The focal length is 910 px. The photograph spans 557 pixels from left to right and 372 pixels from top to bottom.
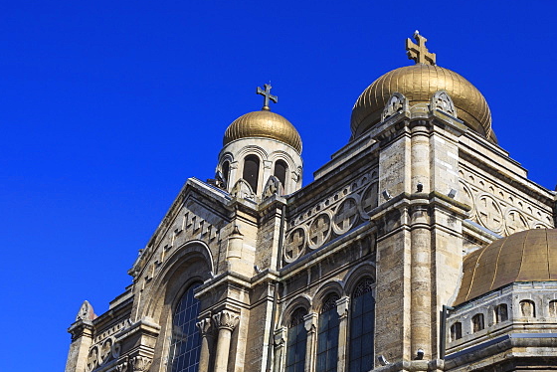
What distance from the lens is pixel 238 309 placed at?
29.2 metres

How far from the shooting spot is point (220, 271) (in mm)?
30435

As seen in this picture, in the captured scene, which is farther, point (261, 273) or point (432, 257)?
point (261, 273)

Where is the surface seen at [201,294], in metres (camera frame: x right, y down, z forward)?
(-2.55, 3.62, 30.48)

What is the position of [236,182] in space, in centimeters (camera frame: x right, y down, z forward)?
(-162, -13, 3556)

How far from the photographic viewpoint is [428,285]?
23.1m

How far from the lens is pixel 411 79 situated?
32601mm

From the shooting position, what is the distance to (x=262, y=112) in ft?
131

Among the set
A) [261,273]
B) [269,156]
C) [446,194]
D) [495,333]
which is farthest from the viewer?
[269,156]

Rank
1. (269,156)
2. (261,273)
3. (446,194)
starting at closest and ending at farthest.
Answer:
(446,194), (261,273), (269,156)

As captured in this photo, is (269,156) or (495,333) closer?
(495,333)

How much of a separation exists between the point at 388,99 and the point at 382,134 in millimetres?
5975

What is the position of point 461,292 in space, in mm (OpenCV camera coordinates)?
(4698, 2753, 23220)

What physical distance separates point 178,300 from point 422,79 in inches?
473

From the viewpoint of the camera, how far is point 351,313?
83.7ft

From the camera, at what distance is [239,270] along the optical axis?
98.2 ft

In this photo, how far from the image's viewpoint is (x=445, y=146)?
26048 millimetres

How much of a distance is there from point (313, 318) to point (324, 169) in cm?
560

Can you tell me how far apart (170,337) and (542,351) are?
1674 cm

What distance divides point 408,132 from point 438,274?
4782 mm

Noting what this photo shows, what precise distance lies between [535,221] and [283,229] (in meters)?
8.21

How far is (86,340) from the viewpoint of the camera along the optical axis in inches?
1536

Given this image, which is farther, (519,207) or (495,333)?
(519,207)
